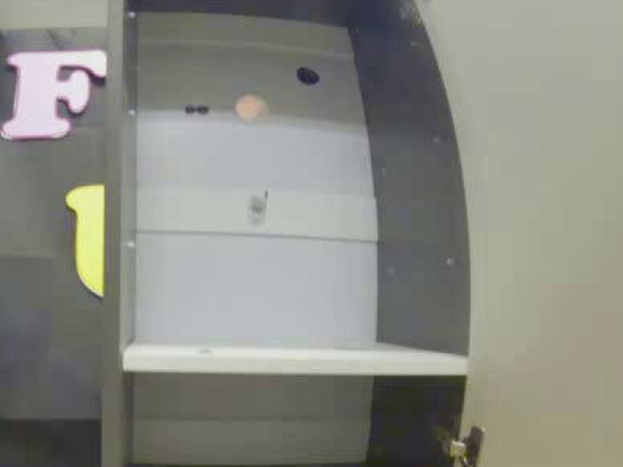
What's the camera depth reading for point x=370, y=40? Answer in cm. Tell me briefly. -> The camera is 23.8 cm from point x=370, y=40.
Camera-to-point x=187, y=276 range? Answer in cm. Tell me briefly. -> I'd estimate 20.4 cm.
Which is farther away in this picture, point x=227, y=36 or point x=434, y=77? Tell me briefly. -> Point x=227, y=36 is further.
